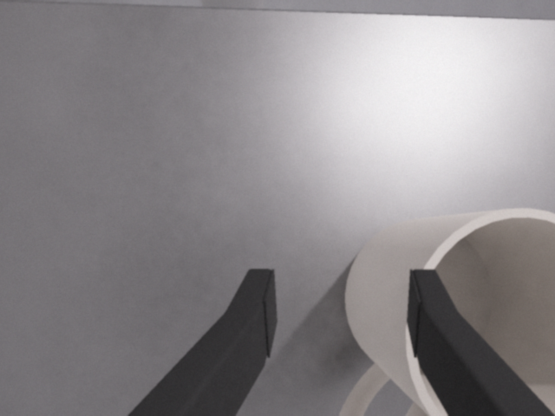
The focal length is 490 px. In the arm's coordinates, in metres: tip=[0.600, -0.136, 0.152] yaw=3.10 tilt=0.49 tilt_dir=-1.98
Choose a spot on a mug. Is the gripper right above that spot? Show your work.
Mug: at (507, 297)
Where the gripper would land: (300, 269)
Offset right in the image ≈ 0.102 m
Offset up in the image ≈ -0.014 m
Image right, in the arm's axes = (cos(yaw), sin(yaw)) = (cos(3.10), sin(3.10)) = (-0.999, 0.042)
Image up, in the arm's axes = (-sin(yaw), cos(yaw)) = (-0.042, -0.999)
Move = offset right × image right + offset up × image up = 0.102 × (-0.999, 0.042) + (-0.014) × (-0.042, -0.999) = (-0.101, 0.018) m
Goal = tip + move = (0.600, -0.136) + (-0.101, 0.018) = (0.499, -0.118) m
Length of the move = √((-0.101)² + 0.018²) = 0.103 m
Lined up (within 0.02 m)? 0.103 ≥ 0.02, so no
